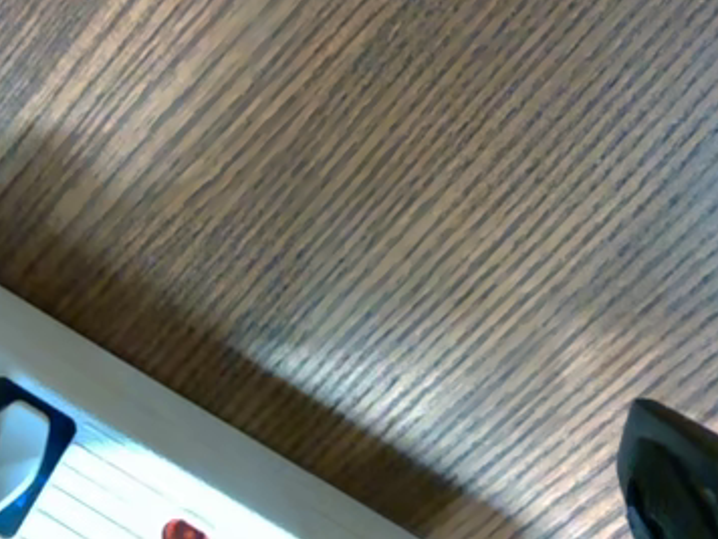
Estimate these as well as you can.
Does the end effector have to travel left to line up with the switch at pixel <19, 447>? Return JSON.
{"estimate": true}
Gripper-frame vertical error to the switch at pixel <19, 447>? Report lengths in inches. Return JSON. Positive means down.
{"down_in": 0.3}
